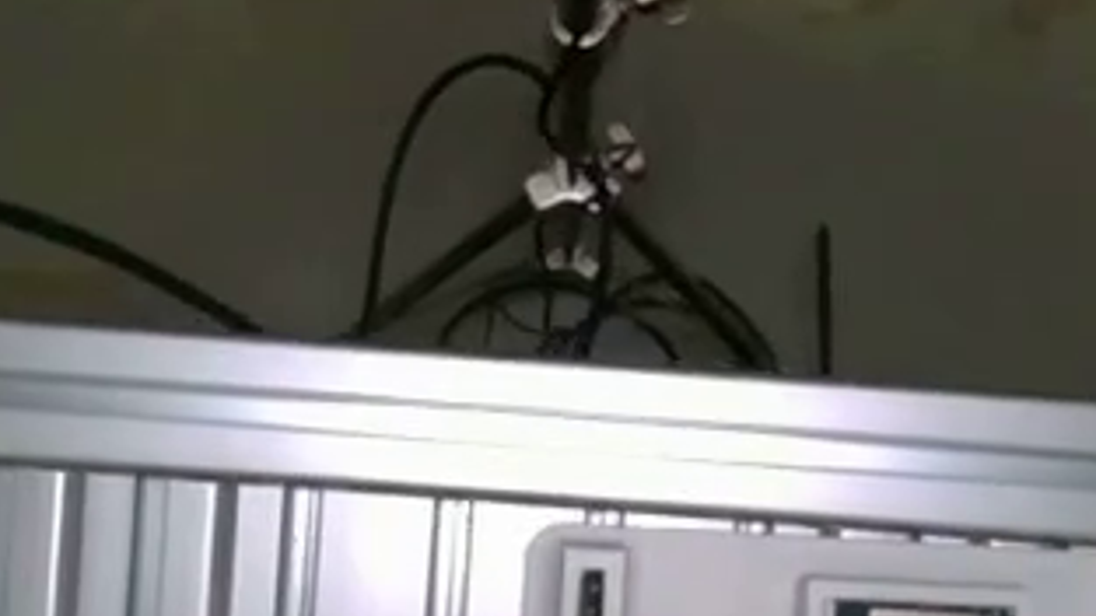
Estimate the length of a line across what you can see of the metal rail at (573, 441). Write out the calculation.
Physical size ≈ 3.4 cm
Edges: (569, 498), (579, 369)
Size in the image = √((579 − 569)² + (498 − 369)²) = 129 px
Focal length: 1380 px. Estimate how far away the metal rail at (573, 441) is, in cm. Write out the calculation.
Distance = focal length × physical size ÷ size in the image = 1380 × 3.4 ÷ 129 = 36.4 cm
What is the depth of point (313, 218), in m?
1.21
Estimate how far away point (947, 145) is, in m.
1.22
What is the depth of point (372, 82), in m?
1.22
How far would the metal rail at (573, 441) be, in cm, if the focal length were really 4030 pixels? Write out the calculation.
Distance = focal length × physical size ÷ size in the image = 4030 × 3.4 ÷ 129 = 106.2 cm
